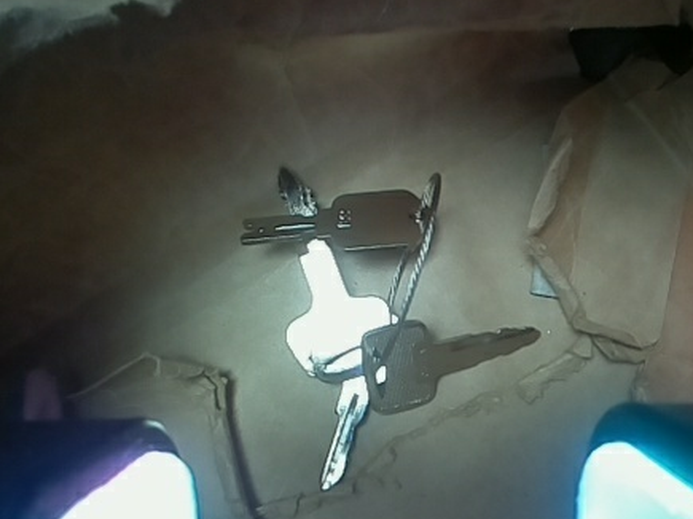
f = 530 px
Is the silver keys near (364, 303) at less than 30cm from the camera? Write 1 for yes and 0 for no.
=> 1
Is the paper bag near (126, 166) at less than 5cm from the camera? Write 1 for yes and 0 for no.
=> 0
Is the point at (156, 346) at less than 9cm from the camera? Write 1 for yes and 0 for no.
=> 0
Is the point at (241, 115) at less than 6cm from the camera? Write 1 for yes and 0 for no.
=> 0
Is the point at (176, 308) at less than 7cm from the camera? Write 1 for yes and 0 for no.
=> 0
Is the point at (478, 121) at less than 30cm from the camera? Write 1 for yes and 0 for no.
=> 1
How far is the point at (478, 121) from the silver keys near (364, 303)? [centimeters]
=> I get 6.4cm.
